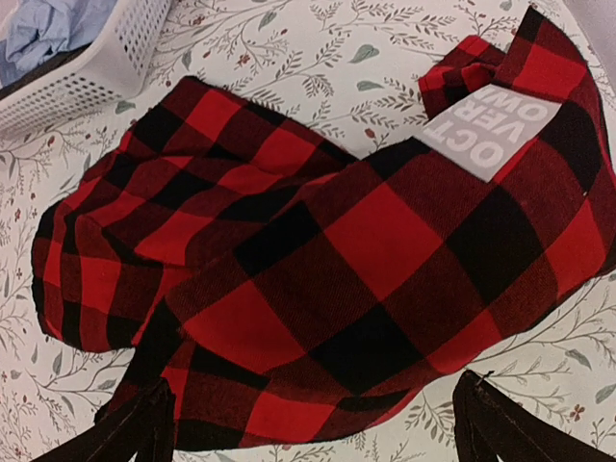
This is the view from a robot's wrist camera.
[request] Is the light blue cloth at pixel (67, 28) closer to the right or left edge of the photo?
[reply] Left
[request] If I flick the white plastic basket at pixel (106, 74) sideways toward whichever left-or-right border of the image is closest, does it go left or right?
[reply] Left
